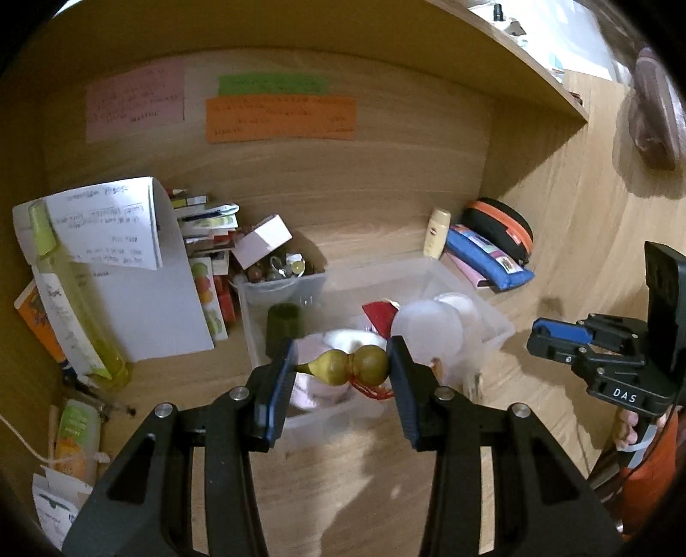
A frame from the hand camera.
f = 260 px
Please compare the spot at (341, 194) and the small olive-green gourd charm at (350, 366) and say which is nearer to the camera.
The small olive-green gourd charm at (350, 366).
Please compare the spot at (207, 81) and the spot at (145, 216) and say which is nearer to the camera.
The spot at (145, 216).
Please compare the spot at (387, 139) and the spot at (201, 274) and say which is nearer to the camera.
The spot at (201, 274).
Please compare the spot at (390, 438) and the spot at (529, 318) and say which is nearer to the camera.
The spot at (390, 438).
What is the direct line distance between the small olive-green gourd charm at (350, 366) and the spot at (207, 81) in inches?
Roughly 13.6 inches.
